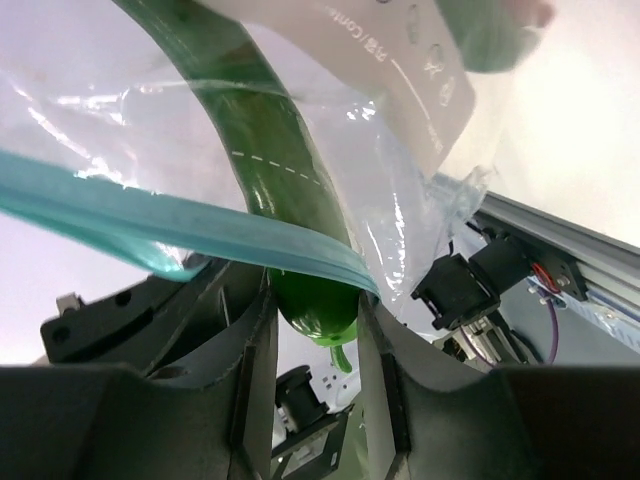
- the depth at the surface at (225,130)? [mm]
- It's about 114 millimetres away.
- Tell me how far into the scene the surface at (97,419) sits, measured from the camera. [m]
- 0.031 metres from the camera.
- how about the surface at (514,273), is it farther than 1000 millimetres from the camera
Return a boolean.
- False
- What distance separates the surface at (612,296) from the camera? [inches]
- 15.4 inches or so.
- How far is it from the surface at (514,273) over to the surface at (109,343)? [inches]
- It's about 18.1 inches.
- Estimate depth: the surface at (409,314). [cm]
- About 49.9 centimetres.
